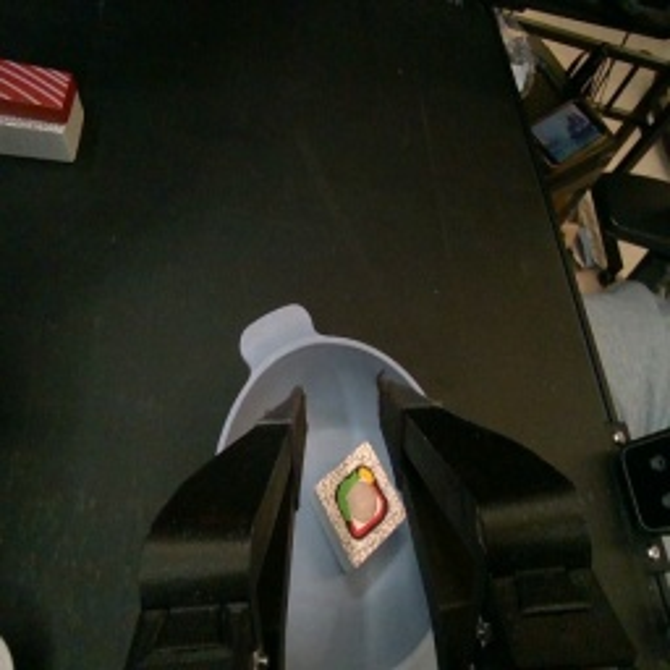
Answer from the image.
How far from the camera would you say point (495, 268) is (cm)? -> 30.5cm
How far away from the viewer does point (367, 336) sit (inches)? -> 10.4in
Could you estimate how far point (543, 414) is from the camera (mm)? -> 274mm
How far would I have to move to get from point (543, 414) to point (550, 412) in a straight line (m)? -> 0.007m
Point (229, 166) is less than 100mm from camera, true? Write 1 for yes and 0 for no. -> 0
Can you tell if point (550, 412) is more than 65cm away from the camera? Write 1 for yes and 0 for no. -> 0
